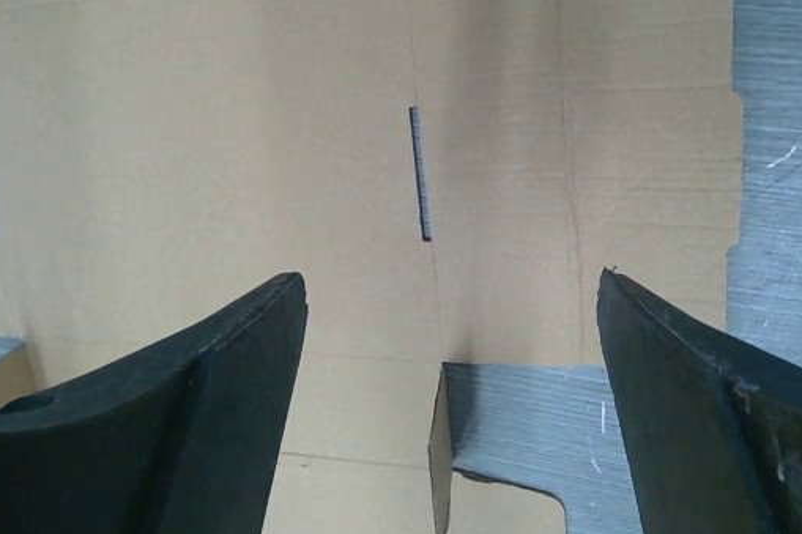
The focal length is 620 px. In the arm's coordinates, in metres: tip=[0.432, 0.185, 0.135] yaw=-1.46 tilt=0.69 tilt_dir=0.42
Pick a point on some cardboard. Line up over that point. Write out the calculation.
Cardboard: at (196, 70)
Going straight down, the gripper lands at: (518, 188)
Gap right in the image: about -0.151 m
Gap up in the image: about 0.049 m
Image right, in the arm's axes = (cos(yaw), sin(yaw)) = (cos(-1.46), sin(-1.46)) = (0.111, -0.994)
Image up, in the arm's axes = (-sin(yaw), cos(yaw)) = (0.994, 0.111)
Move = gap right * image right + gap up * image up = -0.151 * (0.111, -0.994) + 0.049 * (0.994, 0.111) = (0.032, 0.156) m
Goal = tip + move = (0.432, 0.185) + (0.032, 0.156) = (0.464, 0.341) m
Distance to move = sqrt(0.032^2 + 0.156^2) = 0.159 m
Lined up before the move (within 0.02 m)? 0.159 >= 0.02, so no
